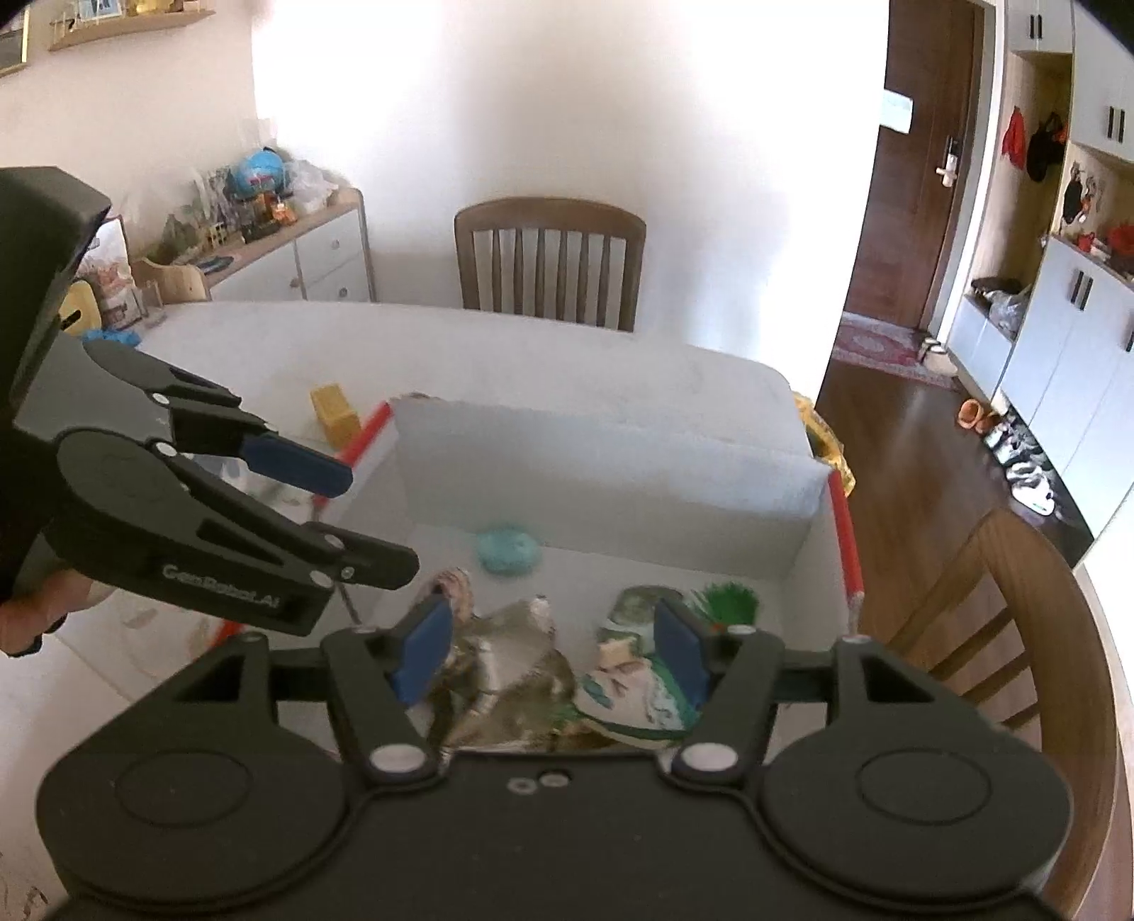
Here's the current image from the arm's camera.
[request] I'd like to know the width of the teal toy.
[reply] 4 cm
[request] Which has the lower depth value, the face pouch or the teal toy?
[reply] the face pouch
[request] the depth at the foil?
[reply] 25 cm
